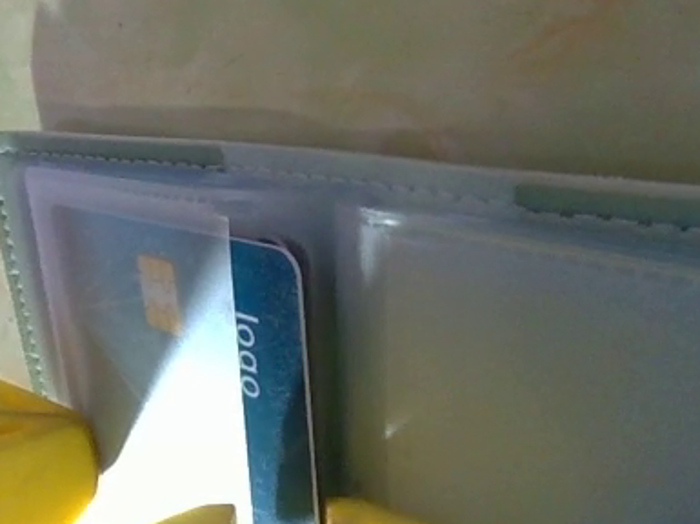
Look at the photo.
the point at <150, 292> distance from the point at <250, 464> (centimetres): 3.0
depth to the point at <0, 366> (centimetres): 16.7
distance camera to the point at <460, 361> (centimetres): 8.0
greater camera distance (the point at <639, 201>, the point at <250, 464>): point at <250, 464>
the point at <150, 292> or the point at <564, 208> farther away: point at <150, 292>
